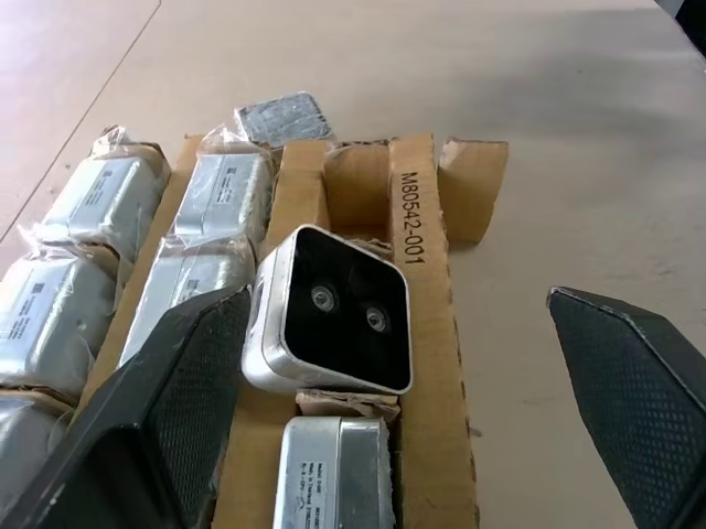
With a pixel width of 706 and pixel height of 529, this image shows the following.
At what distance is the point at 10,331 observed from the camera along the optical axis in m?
0.118

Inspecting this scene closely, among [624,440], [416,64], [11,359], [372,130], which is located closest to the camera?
[624,440]

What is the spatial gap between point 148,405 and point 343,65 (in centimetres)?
25.3

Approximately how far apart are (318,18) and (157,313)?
264 mm

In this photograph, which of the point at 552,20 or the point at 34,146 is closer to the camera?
the point at 34,146

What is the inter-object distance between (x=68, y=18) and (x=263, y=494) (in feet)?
1.220

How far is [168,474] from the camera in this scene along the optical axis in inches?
2.43

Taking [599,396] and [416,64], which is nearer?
[599,396]

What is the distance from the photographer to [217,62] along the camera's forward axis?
275 mm

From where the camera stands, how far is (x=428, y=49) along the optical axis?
0.900 feet

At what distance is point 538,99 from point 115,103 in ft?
0.803

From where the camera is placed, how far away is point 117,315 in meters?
0.137

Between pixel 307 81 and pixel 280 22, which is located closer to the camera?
pixel 307 81

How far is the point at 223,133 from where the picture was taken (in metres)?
0.163

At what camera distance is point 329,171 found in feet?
0.553

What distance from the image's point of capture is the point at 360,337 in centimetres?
11.2

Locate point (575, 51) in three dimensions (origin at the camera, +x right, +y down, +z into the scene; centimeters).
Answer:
(13.8, -13.5, 27.1)

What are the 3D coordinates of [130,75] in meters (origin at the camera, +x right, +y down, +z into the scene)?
(-0.141, -0.120, 0.270)

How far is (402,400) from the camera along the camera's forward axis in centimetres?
11.7

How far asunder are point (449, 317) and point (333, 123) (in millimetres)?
144

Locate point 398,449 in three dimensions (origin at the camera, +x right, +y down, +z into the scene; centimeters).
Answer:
(1.1, 4.7, 11.0)

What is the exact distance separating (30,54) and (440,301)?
32.8cm

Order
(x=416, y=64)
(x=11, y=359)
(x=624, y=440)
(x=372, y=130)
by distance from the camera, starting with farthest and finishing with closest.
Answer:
(x=416, y=64)
(x=372, y=130)
(x=11, y=359)
(x=624, y=440)
